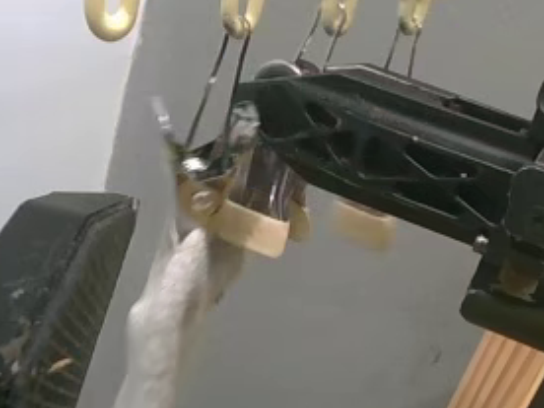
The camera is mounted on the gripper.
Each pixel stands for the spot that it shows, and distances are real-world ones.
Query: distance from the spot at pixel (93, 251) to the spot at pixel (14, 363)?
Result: From the spot at pixel (93, 251) to the spot at pixel (14, 363) it is 1.9 centimeters.
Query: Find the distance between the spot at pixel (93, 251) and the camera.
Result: The spot at pixel (93, 251) lies at roughly 8.1 centimeters from the camera.
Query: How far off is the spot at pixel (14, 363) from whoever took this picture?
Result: The spot at pixel (14, 363) sits 6.4 centimeters from the camera.
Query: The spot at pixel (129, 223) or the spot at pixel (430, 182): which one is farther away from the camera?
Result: Checking the spot at pixel (129, 223) against the spot at pixel (430, 182), the farther from the camera turns out to be the spot at pixel (430, 182).
